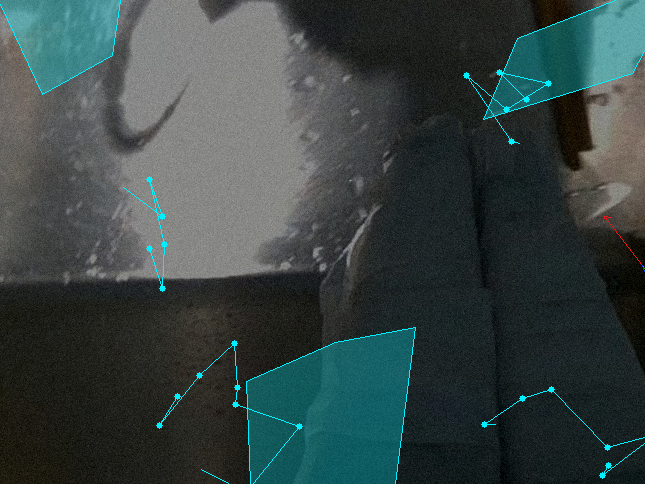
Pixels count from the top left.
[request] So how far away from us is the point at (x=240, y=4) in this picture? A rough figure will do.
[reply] 31 cm
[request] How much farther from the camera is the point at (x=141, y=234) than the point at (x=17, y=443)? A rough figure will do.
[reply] 6 cm
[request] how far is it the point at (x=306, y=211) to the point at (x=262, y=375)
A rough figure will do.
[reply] 8 cm
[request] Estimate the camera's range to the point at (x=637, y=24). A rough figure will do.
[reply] 32 cm
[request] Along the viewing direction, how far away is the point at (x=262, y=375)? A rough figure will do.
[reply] 31 cm
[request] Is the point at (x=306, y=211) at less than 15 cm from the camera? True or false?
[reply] False
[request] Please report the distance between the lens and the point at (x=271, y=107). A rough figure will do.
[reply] 33 cm
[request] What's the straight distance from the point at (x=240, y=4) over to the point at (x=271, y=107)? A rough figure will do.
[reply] 5 cm
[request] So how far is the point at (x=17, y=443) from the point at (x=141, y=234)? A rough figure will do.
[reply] 10 cm
